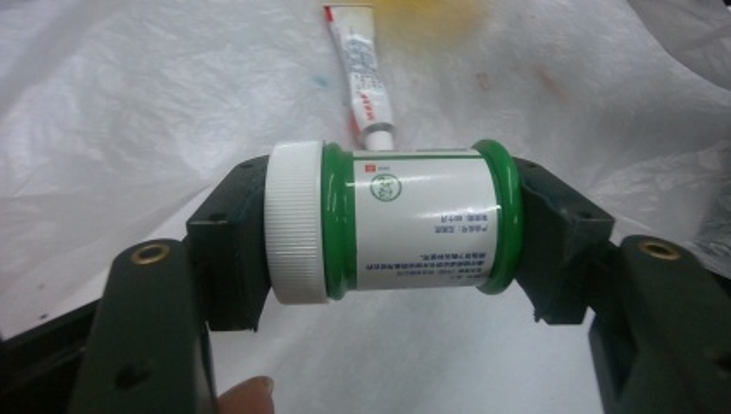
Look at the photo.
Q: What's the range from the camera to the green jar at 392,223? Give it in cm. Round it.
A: 8 centimetres
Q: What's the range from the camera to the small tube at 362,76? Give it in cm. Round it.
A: 21 centimetres
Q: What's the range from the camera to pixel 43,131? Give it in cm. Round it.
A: 20 centimetres
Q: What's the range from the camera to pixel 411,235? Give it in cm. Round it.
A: 8 centimetres
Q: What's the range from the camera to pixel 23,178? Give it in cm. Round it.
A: 18 centimetres
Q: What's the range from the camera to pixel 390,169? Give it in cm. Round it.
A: 8 centimetres
